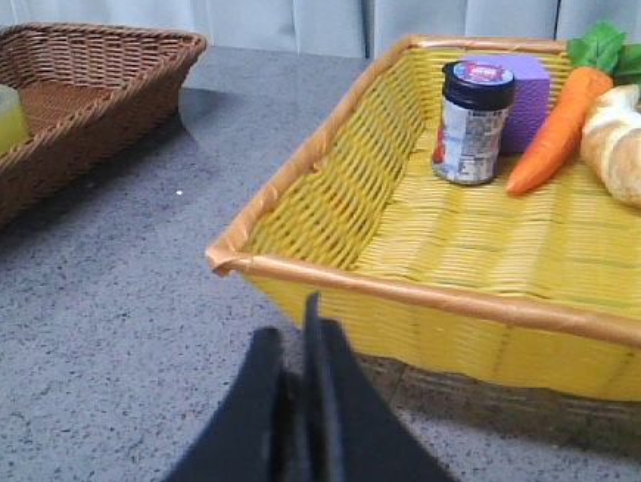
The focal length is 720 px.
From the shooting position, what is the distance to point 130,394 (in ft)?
1.214

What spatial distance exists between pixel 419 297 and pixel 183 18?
69.1 centimetres

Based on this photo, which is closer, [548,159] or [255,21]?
[548,159]

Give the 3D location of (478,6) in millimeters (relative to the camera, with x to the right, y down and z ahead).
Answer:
(161, -239, 736)

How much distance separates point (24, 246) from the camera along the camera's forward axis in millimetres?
489

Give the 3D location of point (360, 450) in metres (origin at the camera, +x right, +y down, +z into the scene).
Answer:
(0.004, 0.022, 0.080)

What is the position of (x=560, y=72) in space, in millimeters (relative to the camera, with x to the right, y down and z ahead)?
(193, -136, 589)

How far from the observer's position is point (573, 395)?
0.363m

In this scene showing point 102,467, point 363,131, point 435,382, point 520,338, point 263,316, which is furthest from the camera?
point 363,131

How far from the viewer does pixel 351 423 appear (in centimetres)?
8.5

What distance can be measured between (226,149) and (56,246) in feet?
0.584

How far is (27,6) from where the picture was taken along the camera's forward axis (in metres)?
0.959

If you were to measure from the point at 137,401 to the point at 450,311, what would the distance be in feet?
0.544

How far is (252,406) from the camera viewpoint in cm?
8.9

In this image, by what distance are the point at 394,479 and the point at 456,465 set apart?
271 mm

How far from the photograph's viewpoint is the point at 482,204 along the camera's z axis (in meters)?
0.504

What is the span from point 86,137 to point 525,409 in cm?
36.2

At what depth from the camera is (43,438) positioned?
0.347 meters

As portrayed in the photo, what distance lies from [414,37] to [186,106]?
23.1 cm

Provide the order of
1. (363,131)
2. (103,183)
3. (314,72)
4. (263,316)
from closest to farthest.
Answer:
1. (263,316)
2. (363,131)
3. (103,183)
4. (314,72)

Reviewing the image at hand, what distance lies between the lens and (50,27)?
719 millimetres

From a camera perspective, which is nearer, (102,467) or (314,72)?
(102,467)
